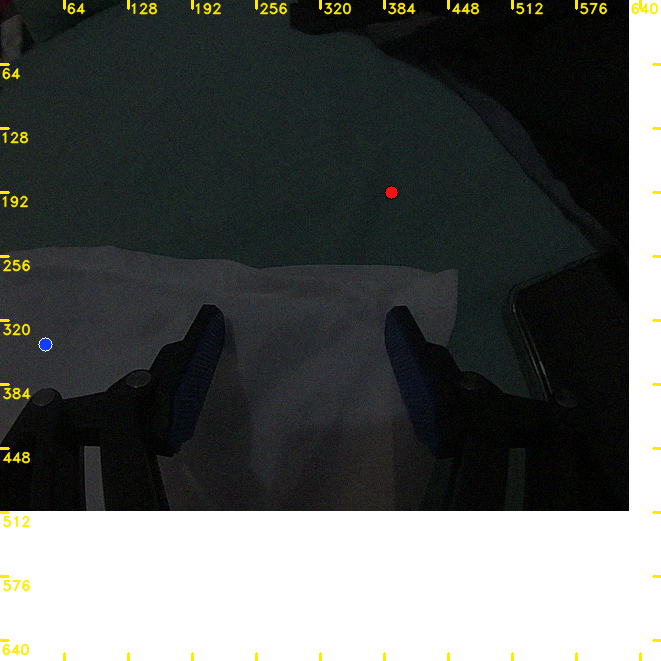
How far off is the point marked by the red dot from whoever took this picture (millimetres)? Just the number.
161
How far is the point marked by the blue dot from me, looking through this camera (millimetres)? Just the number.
133
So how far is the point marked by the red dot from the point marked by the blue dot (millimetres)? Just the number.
194
